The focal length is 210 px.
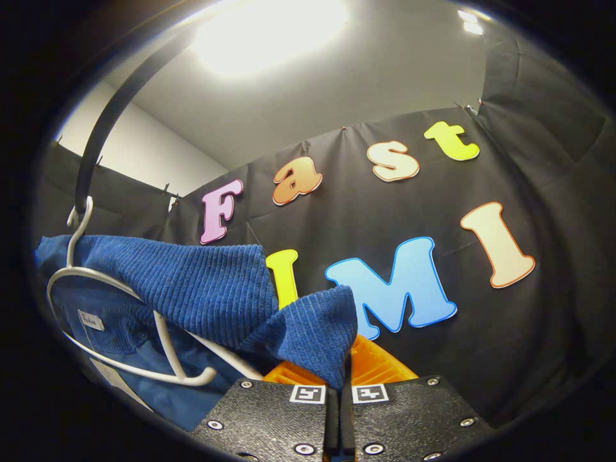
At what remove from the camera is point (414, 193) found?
0.58 metres

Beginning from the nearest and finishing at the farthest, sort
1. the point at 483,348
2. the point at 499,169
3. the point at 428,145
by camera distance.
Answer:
the point at 483,348
the point at 499,169
the point at 428,145

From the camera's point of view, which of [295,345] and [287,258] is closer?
[295,345]

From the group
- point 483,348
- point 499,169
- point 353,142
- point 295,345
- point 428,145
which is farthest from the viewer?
point 353,142

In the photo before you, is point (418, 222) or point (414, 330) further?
point (418, 222)

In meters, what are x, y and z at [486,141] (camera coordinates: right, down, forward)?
(0.683, -0.423, 0.501)

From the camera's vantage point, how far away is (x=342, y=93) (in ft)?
5.57

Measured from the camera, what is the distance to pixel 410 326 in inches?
16.37

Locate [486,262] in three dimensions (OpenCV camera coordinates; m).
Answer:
(0.469, 0.094, 0.389)

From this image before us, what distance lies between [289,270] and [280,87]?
201.3 cm

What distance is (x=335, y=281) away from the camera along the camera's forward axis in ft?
1.83

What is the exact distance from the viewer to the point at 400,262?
1.660 feet

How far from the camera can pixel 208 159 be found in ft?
7.53

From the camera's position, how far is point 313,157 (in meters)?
0.82

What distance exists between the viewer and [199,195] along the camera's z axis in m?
1.05

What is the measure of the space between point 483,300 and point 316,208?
0.61 meters

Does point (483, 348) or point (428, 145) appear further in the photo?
point (428, 145)

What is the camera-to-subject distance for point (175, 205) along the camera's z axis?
1.08m

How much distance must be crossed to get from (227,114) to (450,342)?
2583mm

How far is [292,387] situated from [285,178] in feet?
2.74

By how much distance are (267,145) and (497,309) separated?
272.8 cm

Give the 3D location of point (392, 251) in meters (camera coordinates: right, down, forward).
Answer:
(0.232, 0.064, 0.532)

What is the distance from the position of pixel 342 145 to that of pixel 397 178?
305 millimetres
